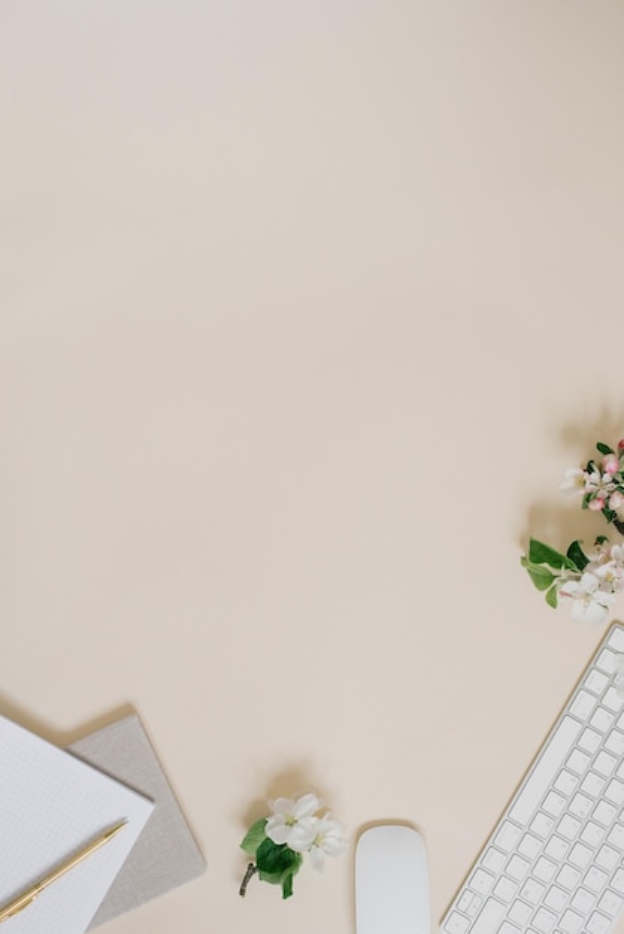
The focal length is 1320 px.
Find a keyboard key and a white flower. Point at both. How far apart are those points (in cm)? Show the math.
Keyboard key: at (545, 770), depth: about 103.0 cm
White flower: at (293, 821), depth: about 99.1 cm
Difference across the image: about 19.9 cm
Depth difference = 103.0 - 99.1 = 3.9 cm
Distance = sqrt(difference across the image^2 + depth difference^2) = sqrt(19.9^2 + 3.9^2) = 20.3 cm
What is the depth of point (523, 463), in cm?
107.6
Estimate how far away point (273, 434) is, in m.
1.06
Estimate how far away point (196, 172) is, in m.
1.09
